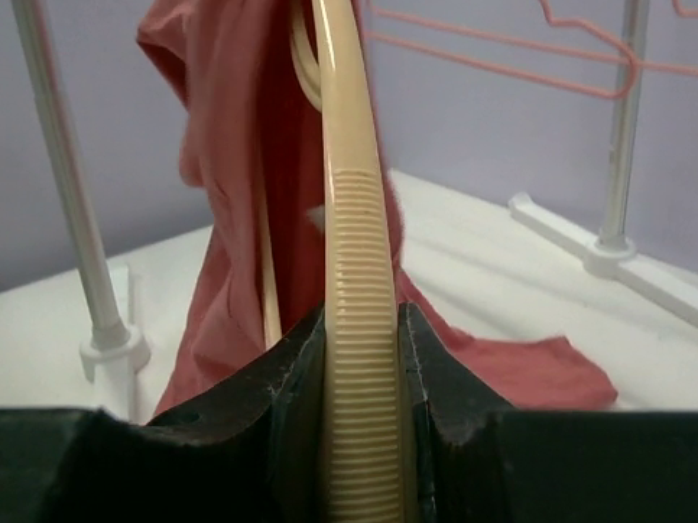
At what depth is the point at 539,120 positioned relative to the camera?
730 mm

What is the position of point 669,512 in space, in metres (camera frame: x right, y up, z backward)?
(0.017, -0.013, -0.029)

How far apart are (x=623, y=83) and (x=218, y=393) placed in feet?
1.896

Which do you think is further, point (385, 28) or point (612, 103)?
point (385, 28)

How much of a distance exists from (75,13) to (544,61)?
580mm

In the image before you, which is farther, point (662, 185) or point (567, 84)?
point (567, 84)

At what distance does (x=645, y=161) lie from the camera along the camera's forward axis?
63.1 centimetres

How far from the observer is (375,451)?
114 mm

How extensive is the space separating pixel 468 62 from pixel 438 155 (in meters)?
0.173

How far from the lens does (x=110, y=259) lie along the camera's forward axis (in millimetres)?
785

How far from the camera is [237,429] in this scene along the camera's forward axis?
69mm

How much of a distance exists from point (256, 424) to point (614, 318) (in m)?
0.561

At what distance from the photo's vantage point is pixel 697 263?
619mm

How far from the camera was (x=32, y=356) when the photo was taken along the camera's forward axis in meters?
0.589

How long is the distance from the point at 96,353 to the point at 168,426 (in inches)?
20.10

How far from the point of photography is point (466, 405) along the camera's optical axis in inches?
3.20

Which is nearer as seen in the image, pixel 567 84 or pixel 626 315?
pixel 626 315

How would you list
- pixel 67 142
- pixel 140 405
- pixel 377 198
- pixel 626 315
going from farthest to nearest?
1. pixel 626 315
2. pixel 140 405
3. pixel 67 142
4. pixel 377 198

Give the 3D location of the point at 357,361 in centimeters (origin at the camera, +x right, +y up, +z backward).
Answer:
(0.2, -2.1, -12.0)

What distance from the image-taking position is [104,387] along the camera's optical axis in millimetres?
505

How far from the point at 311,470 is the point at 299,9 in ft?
0.461

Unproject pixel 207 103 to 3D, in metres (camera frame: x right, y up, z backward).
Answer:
(-0.048, 0.054, -0.196)

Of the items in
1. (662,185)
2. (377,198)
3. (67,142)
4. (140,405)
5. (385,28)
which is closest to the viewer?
(377,198)
